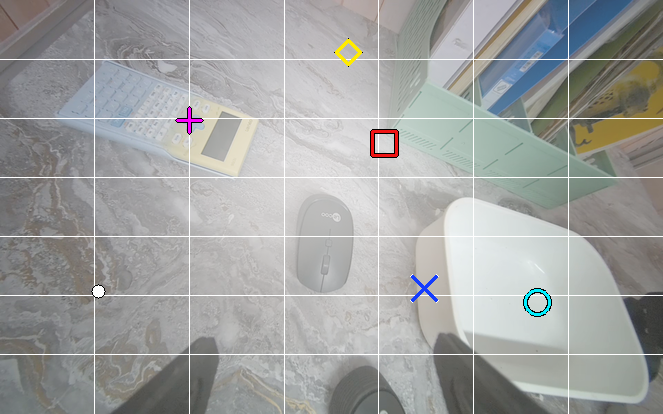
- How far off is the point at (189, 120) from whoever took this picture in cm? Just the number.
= 24.0
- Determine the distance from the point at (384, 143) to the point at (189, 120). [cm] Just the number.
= 24.7
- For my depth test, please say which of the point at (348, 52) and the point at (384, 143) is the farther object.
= point at (348, 52)
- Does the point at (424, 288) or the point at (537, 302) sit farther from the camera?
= point at (537, 302)
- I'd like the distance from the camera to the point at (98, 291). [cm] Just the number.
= 18.0
